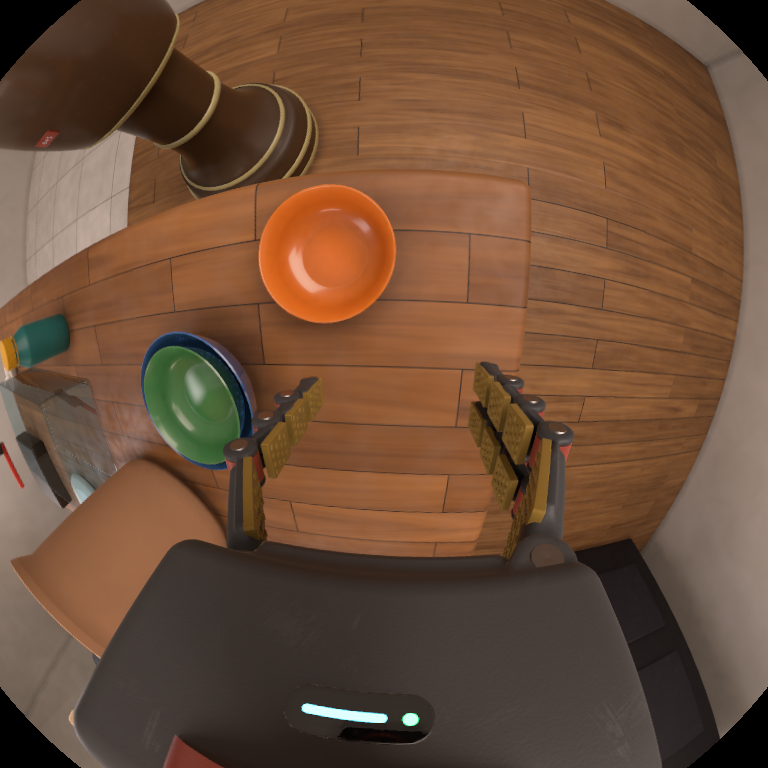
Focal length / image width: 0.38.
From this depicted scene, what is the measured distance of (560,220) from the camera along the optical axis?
856mm

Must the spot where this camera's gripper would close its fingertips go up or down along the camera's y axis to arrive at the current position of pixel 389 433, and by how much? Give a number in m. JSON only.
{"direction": "down", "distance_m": 0.038}

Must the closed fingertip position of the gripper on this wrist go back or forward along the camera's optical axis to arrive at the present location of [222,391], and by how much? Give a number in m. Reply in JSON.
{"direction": "forward", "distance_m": 0.105}

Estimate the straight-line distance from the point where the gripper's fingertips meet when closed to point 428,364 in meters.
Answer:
0.10

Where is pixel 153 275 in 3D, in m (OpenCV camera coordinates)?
(-0.259, -0.122, 0.245)

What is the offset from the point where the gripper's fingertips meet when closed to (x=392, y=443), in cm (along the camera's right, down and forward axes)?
(0.1, 4.9, 12.6)

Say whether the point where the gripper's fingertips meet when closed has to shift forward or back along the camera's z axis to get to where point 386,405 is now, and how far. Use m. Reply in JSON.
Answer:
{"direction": "forward", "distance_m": 0.111}

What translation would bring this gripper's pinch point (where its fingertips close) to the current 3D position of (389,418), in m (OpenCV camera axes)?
(-0.002, 0.022, 0.116)

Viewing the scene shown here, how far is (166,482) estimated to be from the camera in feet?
1.04

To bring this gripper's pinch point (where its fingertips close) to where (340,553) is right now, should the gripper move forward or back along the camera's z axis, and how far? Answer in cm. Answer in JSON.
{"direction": "back", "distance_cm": 11.5}

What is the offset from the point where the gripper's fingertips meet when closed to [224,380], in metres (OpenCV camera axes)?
(-0.144, -0.014, 0.060)

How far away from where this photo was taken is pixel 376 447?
298mm

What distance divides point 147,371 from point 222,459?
0.12m

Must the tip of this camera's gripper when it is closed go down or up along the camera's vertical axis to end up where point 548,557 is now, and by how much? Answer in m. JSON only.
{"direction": "down", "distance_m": 0.024}

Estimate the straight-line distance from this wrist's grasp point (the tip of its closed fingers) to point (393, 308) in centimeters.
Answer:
10.8

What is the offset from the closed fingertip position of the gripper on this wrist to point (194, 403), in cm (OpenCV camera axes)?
(-21.9, 1.1, 11.4)

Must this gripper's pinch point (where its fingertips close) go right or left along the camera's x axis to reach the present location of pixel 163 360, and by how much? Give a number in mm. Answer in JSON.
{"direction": "left", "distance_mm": 231}

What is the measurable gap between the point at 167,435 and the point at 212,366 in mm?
124

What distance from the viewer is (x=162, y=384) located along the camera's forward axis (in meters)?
0.26
